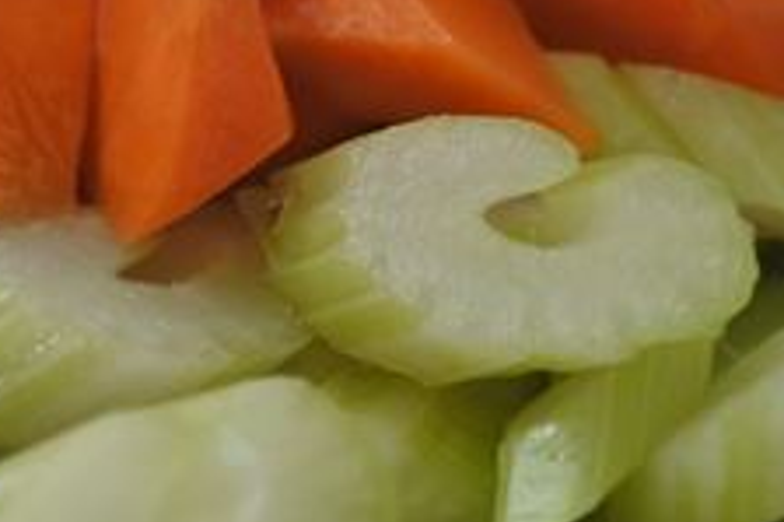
The physical width of the celery stalk piece near (502, 250) comes out to 1.7 cm.
Measured end to end, the celery stalk piece near (502, 250) is approximately 3.3 cm.
